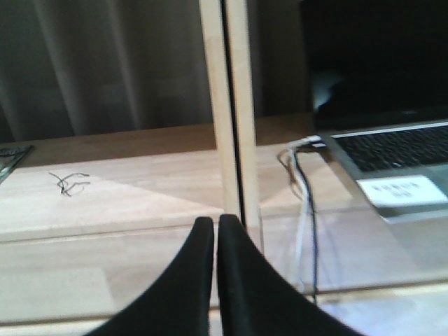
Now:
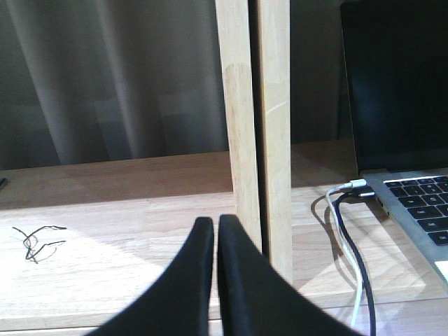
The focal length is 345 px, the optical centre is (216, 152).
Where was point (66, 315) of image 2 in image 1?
[98, 222]
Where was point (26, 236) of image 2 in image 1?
[60, 179]
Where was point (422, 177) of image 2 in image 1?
[361, 133]
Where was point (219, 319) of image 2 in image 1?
hidden
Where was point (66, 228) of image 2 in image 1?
[89, 175]
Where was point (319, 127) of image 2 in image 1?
[291, 104]
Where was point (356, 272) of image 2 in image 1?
[304, 191]
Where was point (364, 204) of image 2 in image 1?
[317, 153]
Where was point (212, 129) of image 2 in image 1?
[202, 108]
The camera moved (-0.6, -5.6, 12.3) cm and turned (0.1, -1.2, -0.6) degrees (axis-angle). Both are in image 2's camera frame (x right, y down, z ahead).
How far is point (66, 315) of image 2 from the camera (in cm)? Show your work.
In image 1: (98, 222)
Lens distortion: small
Corrected for the turn = (98, 222) rotated by (-0.1, 1.2, 0.6) degrees = (105, 221)
Parallax in y = 221 - 315 = -94 px
Pixels from centre = 221 - 152 = 69 px
Depth = (focal length * move down - pixels from centre * move ahead) / parallax = (345 * (-5.6) - 69 * 12.3) / (-94) = (-1932 - 848.7) / (-94) = -2780.7 / (-94) = 29.6 cm
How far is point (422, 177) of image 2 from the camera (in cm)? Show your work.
In image 1: (361, 133)
Lens distortion: small
Corrected for the turn = (361, 133) rotated by (-0.1, 1.2, 0.6) degrees = (370, 135)
Parallax in x = 370 - 422 = -52 px
Pixels from centre = 370 - 216 = 154 px
Depth = (focal length * move right - pixels from centre * move ahead) / parallax = (345 * (-0.6) - 154 * 12.3) / (-52) = (-207 - 1894.2) / (-52) = -2101.2 / (-52) = 40.4 cm
